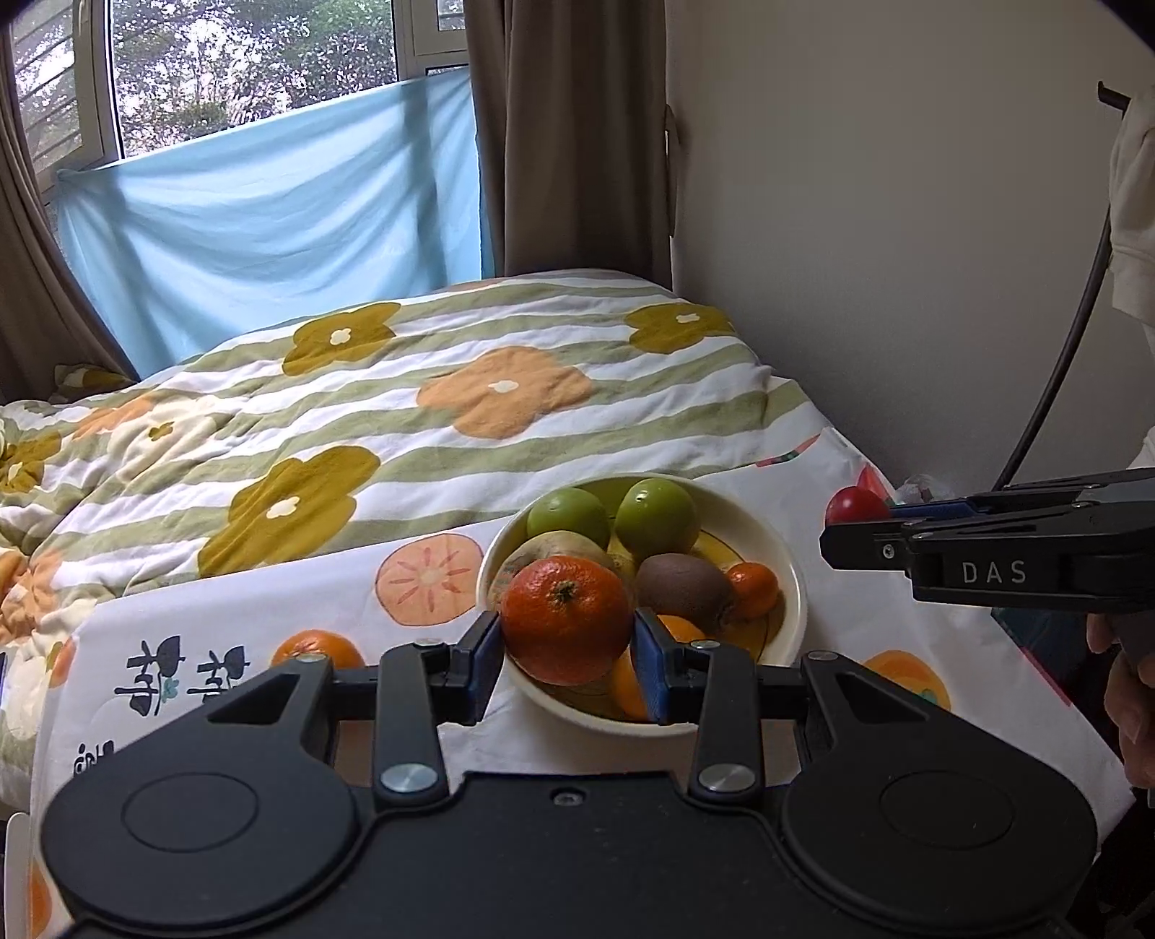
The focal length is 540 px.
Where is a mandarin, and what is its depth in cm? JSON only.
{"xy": [565, 620], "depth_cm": 13.5}
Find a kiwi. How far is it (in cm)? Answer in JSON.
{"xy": [683, 587], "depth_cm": 29.9}
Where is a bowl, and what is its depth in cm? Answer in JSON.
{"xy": [791, 589], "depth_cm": 31.1}
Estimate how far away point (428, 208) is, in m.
1.358
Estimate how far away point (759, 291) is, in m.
1.115
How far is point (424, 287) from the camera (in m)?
1.496
